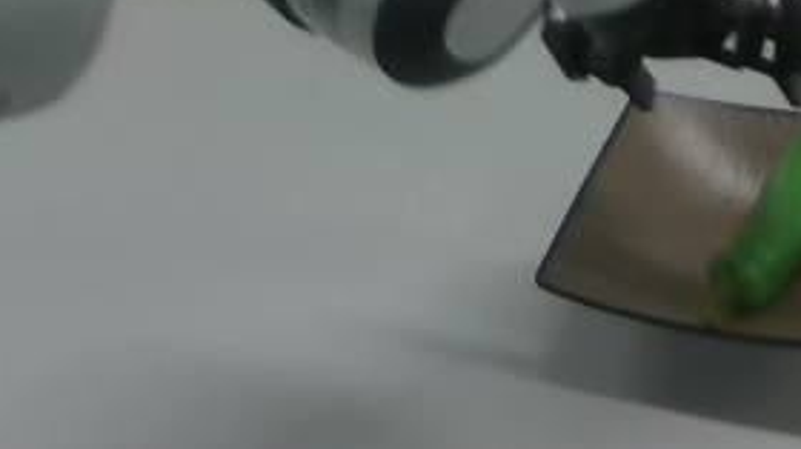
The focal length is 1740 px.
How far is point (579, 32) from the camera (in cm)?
98.1
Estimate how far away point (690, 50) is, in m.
0.93
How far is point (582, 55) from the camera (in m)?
1.01
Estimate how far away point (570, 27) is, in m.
0.98
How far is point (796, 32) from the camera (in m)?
0.91
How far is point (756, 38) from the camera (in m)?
0.94
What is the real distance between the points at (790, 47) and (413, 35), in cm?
25.6
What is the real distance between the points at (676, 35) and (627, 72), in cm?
8.2
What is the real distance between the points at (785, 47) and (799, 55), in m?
0.01
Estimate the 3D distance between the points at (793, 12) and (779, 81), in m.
0.06
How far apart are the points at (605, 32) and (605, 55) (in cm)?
10.5
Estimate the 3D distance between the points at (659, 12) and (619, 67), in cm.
9.6
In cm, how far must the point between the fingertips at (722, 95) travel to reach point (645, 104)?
4.5
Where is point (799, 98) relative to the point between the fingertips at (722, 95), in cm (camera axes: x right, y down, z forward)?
3.3, 0.1, -3.9
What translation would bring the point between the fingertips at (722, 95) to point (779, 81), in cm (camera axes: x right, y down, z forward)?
1.7, -0.8, -5.6
